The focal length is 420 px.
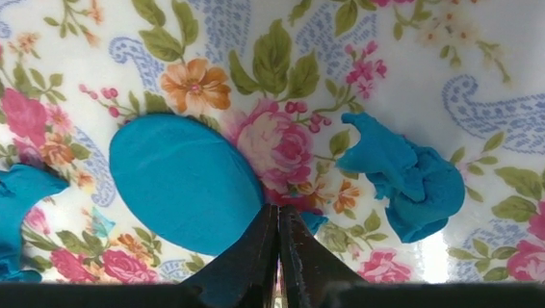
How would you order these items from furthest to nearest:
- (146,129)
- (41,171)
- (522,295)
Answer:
(41,171) → (146,129) → (522,295)

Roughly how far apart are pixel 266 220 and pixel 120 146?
69mm

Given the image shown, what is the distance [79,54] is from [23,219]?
0.357 ft

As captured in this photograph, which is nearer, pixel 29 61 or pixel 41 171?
pixel 29 61

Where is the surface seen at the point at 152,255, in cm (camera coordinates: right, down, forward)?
(-5.6, 4.7, 19.4)

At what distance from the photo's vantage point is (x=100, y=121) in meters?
0.160

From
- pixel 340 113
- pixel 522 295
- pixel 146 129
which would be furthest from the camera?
pixel 146 129

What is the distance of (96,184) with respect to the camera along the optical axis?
0.180m

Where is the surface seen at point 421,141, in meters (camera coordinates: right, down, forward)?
(0.044, -0.004, 0.122)

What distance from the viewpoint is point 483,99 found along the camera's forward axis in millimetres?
111

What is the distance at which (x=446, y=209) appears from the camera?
0.368 feet

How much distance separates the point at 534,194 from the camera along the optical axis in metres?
0.120

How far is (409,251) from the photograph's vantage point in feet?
0.476

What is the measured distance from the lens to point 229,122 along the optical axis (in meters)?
0.141

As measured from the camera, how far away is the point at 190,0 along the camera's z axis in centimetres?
12.4

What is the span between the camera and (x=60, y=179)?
0.184 metres

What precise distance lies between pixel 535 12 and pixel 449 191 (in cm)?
4.8

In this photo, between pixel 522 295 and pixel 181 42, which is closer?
pixel 522 295

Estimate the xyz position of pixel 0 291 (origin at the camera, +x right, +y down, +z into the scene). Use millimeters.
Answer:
(-22, 11, 34)

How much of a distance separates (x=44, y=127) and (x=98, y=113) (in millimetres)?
32

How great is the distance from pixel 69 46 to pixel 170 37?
0.042 meters

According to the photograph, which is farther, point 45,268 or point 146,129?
point 45,268
